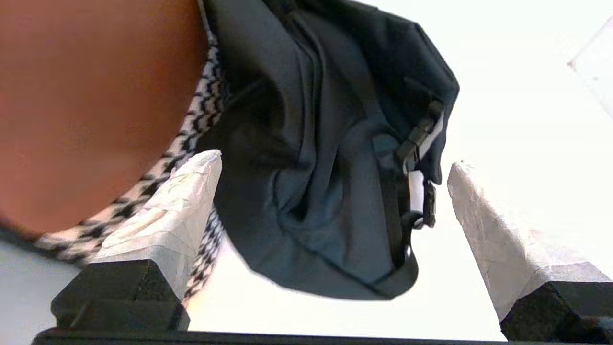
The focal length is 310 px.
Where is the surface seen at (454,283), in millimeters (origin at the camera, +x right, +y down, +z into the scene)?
(184, 137, 388)

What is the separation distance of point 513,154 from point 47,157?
58.3cm

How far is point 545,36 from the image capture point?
1.843 ft

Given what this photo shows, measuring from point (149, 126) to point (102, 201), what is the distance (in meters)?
0.052

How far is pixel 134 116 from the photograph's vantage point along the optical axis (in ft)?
0.597

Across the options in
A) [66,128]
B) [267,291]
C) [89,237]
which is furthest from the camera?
[267,291]

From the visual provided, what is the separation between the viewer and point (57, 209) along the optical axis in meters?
0.161

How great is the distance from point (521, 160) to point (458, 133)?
0.104 meters

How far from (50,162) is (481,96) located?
64.1cm

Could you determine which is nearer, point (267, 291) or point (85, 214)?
point (85, 214)

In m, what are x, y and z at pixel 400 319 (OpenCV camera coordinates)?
(0.109, 0.170, 0.366)

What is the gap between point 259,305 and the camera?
373mm

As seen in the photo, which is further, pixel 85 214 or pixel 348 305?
pixel 348 305

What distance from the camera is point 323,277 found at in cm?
28.2

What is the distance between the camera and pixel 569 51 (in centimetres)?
59.6

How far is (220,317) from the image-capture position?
1.198ft

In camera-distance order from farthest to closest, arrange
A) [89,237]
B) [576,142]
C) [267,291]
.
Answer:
1. [576,142]
2. [267,291]
3. [89,237]

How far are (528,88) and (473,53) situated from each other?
0.426 ft

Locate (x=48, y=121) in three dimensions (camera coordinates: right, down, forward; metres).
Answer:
(-0.121, -0.025, 0.144)

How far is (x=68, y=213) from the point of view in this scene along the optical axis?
6.56 inches

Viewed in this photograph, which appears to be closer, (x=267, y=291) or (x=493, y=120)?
(x=267, y=291)

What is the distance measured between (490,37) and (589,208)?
325mm

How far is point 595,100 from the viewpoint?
576 mm
